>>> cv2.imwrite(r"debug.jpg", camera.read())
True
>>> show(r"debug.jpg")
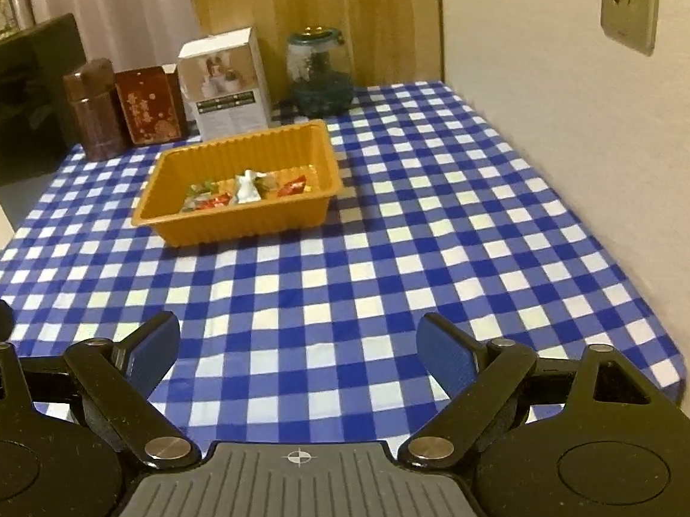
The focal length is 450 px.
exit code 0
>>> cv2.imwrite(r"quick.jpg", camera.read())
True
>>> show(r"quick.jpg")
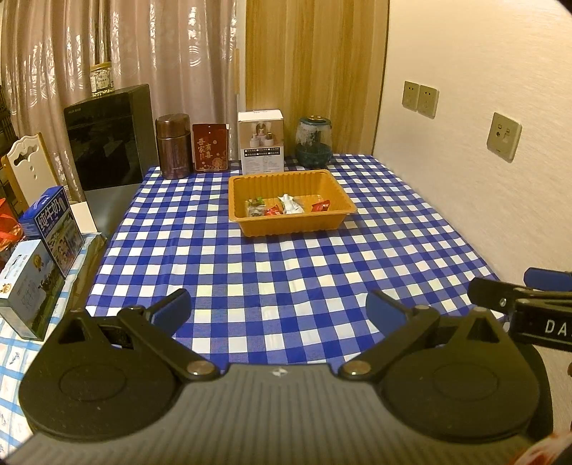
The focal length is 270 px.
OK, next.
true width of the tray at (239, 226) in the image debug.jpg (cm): 28.0
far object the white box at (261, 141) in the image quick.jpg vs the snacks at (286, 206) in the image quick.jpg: white box
